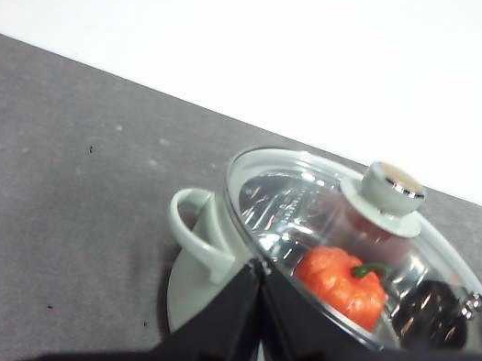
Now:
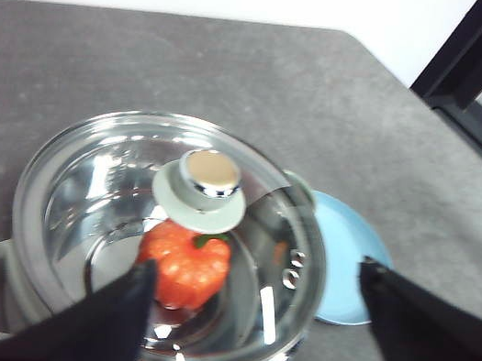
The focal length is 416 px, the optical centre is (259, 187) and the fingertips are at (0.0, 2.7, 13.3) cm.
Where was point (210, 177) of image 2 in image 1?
[399, 177]
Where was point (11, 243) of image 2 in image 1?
[215, 192]
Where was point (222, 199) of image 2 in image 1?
[407, 199]
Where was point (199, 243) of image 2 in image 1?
[358, 272]
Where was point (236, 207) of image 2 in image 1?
[413, 225]
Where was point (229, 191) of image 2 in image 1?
[413, 194]
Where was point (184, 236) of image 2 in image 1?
[345, 261]
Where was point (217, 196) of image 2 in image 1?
[403, 193]
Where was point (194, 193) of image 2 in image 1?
[383, 186]
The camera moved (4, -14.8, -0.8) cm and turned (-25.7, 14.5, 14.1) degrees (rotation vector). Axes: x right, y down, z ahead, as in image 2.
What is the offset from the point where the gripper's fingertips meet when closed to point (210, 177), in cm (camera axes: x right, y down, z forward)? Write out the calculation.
Same point in image 1: (399, 177)
Lens distortion: small
Without the rotation = (399, 177) rotated by (25.7, -14.5, -14.1) degrees = (267, -44)
Disparity in y = -44 − 177 = -221 px
Pixels from centre = -44 − 187 = -231 px
Depth = (focal length × move down − pixels from centre × move ahead) / disparity = (416 × (-14.8) − (-231) × (-0.8)) / (-221) = (-6156.8 − 184.8) / (-221) = -6341.6 / (-221) = 28.7 cm
Right of the camera = (x − centre x) × depth / focal length = (210 − 259) × 28.7 / 416 = -3.4 cm
Down from the camera = (y − centre y) × depth / focal length = (177 − 187) × 28.7 / 416 = -0.7 cm
Offset = (right, down, depth) − fingertips = (-3.4, -0.7, 28.7) − (0.0, 2.7, 13.3) = (-3.4, -3.4, 15.4) cm
Is that point where the fingertips would close? no
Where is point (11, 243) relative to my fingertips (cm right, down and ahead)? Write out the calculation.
Same point in image 1: (215, 192)
Lens distortion: small
Without the rotation = (215, 192) rotated by (25.7, -14.5, -14.1) degrees = (69, 15)
Disparity in y = 15 − 243 = -228 px
Pixels from centre = 15 − 187 = -172 px
Depth = (focal length × move down − pixels from centre × move ahead) / disparity = (416 × (-14.8) − (-172) × (-0.8)) / (-228) = (-6156.8 − 137.6) / (-228) = -6294.4 / (-228) = 27.6 cm
Right of the camera ≈ -16.3 cm
Down from the camera ≈ 3.7 cm
Offset = (right, down, depth) − fingertips = (-16.3, 3.7, 27.6) − (0.0, 2.7, 13.3) = (-16.3, 1.0, 14.3) cm
Is that point where the fingertips would close? no
